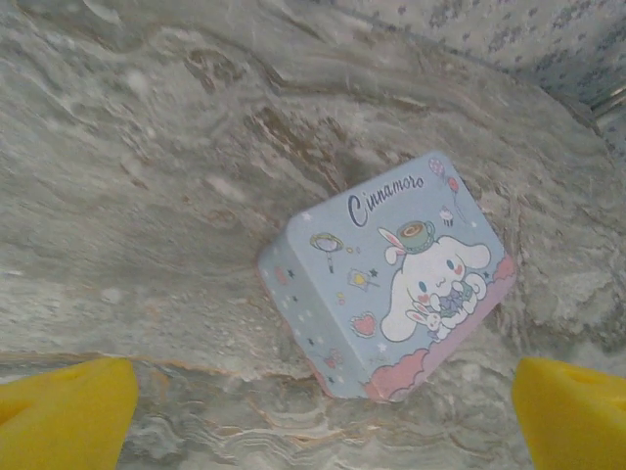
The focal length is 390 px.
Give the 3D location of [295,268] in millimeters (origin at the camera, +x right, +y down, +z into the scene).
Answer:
(-13, 20, 237)

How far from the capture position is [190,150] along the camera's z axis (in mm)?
304

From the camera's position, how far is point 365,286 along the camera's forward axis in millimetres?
242

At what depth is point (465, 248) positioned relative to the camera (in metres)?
0.30

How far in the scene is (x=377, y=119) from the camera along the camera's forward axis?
416mm

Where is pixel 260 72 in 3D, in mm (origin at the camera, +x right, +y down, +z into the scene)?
(-55, -156, 366)

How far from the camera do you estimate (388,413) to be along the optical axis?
301 mm

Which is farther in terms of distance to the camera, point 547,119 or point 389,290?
point 547,119

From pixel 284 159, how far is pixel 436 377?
23.4cm

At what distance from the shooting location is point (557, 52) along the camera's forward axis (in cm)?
59.4

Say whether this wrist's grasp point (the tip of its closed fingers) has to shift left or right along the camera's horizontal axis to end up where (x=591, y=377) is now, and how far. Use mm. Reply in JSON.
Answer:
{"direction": "right", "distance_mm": 55}

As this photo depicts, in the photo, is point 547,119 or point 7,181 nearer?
point 7,181

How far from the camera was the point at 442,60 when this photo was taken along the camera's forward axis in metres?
0.52

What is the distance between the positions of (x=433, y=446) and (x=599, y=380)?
0.903ft

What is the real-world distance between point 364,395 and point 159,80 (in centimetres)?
28.7

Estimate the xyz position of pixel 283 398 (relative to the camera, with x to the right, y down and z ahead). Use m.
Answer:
(-0.024, 0.114, 0.270)

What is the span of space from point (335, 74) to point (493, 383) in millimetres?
349

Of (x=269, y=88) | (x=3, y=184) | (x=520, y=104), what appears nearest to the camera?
(x=3, y=184)

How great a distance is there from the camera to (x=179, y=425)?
236 mm

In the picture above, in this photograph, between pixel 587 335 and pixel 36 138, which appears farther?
pixel 587 335

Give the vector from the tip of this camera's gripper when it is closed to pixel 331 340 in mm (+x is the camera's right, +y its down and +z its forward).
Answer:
(7, 31, 148)

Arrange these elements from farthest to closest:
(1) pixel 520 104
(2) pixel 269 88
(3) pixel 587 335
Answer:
(1) pixel 520 104, (3) pixel 587 335, (2) pixel 269 88

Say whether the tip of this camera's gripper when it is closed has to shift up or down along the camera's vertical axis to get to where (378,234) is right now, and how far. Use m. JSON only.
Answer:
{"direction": "up", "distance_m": 0.036}

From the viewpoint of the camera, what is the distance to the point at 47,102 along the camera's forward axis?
26.7 cm

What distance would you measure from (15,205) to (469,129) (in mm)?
473

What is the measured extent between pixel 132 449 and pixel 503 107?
586 mm

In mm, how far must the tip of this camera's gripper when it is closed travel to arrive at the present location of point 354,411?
221
